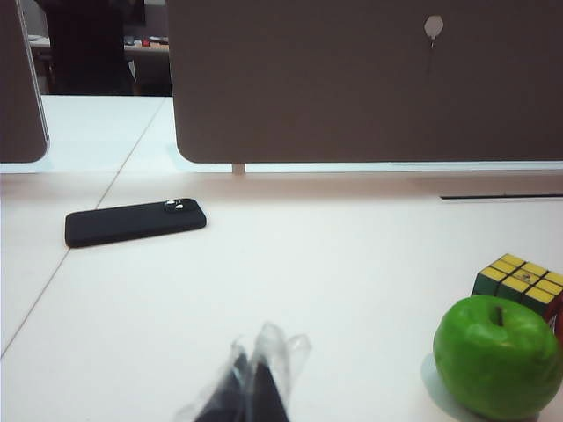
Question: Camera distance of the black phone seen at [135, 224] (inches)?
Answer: 19.4 inches

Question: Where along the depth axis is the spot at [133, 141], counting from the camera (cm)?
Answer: 84.4 centimetres

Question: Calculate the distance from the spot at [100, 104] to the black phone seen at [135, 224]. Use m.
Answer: 0.846 metres

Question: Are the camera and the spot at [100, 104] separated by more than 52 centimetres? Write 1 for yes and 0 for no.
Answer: 1

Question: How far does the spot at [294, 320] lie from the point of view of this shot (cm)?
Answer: 36.3 centimetres

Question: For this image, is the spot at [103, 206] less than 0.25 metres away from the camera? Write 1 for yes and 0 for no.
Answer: 0

